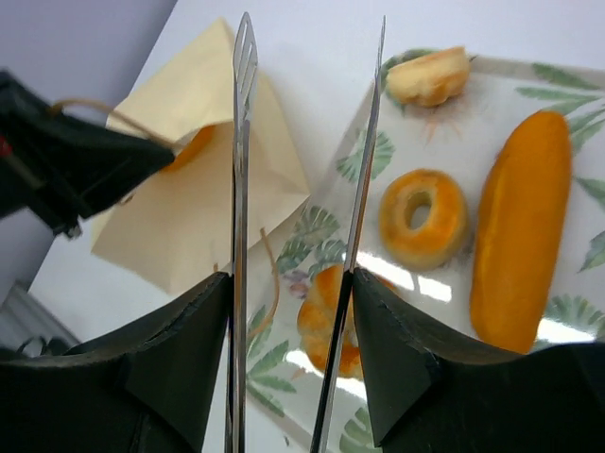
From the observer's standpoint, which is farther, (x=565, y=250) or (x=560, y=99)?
(x=560, y=99)

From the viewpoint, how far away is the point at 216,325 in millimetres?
126

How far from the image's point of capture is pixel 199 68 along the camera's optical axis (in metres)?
0.392

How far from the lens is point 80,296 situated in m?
0.594

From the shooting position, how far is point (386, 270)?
1.257 ft

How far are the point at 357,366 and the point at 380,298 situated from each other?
0.881ft

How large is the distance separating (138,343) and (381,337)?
2.31 inches

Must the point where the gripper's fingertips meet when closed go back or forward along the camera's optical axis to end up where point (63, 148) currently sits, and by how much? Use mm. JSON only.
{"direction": "forward", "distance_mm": 96}

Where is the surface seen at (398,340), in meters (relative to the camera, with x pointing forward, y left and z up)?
(0.080, -0.020, -0.024)

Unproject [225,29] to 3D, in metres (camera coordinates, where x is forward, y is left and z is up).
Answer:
(0.438, 0.093, 0.236)

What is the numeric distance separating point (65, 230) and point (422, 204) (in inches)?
11.95

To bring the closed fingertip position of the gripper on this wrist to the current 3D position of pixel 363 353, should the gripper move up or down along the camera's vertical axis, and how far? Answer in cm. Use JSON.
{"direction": "down", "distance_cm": 2.3}

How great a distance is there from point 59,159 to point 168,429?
0.230 metres

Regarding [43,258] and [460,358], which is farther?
[43,258]

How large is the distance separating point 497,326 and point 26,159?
1.117 ft

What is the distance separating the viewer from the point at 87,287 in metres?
0.594

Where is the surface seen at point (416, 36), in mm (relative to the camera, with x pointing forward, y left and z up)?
(457, -139, 238)

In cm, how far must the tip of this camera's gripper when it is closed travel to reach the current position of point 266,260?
30.9

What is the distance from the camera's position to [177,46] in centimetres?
68.4

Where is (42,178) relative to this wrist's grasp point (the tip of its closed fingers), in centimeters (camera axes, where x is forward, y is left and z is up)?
(8.9, 16.4, 5.2)

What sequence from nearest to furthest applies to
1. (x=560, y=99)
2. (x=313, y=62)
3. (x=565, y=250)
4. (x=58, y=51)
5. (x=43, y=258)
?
(x=565, y=250) < (x=560, y=99) < (x=313, y=62) < (x=58, y=51) < (x=43, y=258)

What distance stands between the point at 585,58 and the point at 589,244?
0.620 feet

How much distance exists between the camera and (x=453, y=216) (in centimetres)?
32.9

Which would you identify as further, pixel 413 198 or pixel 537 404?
pixel 413 198

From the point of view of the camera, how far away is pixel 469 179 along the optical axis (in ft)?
1.225

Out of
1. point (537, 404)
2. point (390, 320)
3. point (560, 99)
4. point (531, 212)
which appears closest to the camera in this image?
point (537, 404)

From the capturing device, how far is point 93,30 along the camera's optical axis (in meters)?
0.657
